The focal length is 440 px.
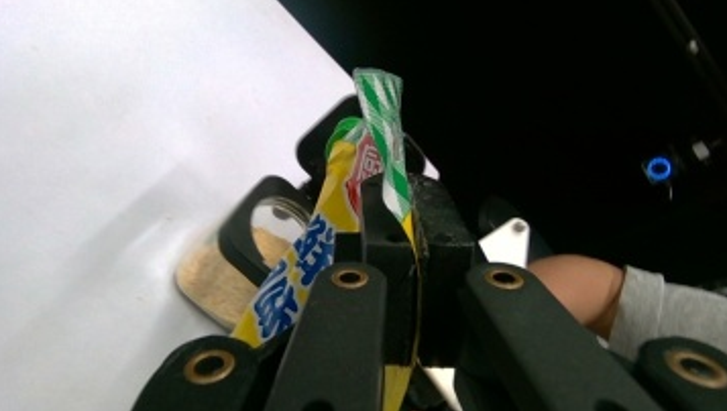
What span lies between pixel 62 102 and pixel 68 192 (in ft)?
0.232

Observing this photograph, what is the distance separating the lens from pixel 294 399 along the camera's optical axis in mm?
50

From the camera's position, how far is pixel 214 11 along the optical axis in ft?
1.523

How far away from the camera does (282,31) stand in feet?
1.750

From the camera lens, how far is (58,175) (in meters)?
0.281

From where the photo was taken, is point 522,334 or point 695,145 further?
point 695,145

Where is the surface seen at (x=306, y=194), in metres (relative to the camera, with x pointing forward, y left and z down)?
(0.319, 0.041, -0.008)

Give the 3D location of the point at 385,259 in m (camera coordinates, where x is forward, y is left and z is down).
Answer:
(0.082, -0.004, 0.010)

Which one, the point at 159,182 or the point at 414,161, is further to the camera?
the point at 159,182

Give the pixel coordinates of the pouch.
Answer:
(381, 133)

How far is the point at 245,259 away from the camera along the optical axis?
10.20 inches

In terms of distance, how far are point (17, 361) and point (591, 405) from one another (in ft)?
0.915

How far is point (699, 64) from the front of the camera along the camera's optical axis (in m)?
1.102

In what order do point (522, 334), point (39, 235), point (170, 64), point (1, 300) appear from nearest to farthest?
point (522, 334) → point (1, 300) → point (39, 235) → point (170, 64)

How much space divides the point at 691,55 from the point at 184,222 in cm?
127.1

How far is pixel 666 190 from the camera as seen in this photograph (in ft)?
4.416

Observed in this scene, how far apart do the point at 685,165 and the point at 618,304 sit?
109.7cm

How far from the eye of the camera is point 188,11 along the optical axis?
437 millimetres
